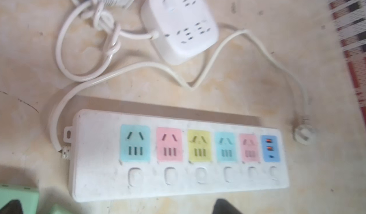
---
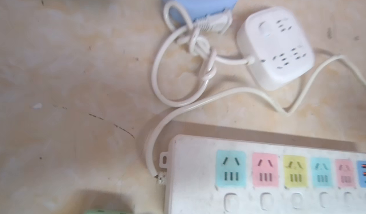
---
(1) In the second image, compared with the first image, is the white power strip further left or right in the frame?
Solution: Right.
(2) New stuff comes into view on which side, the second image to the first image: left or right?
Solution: Right.
